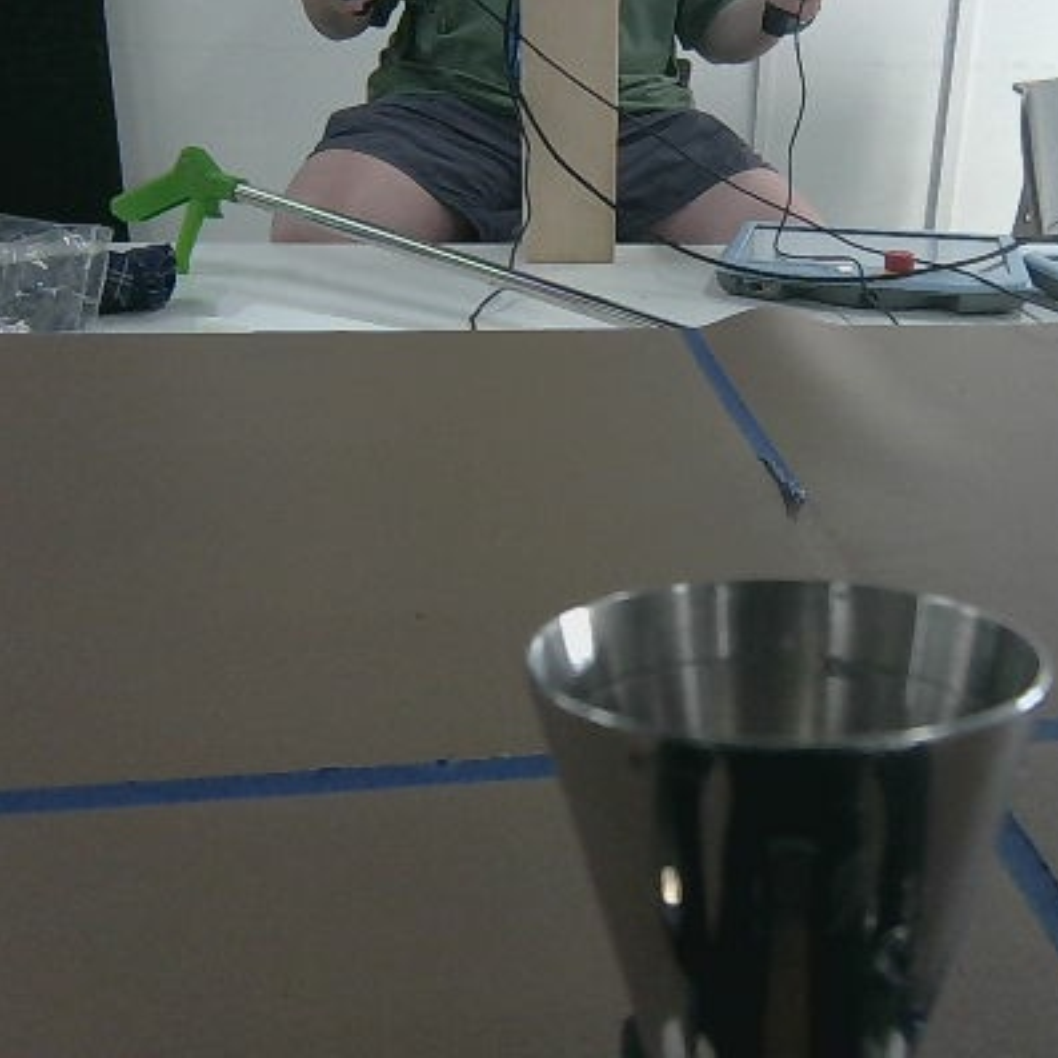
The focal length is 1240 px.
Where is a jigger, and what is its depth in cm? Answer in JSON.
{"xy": [784, 803], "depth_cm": 15.2}
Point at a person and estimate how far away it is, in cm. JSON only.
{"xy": [449, 14], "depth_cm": 158.9}
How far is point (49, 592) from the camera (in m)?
0.400
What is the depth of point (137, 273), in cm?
105.2
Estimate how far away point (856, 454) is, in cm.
53.6
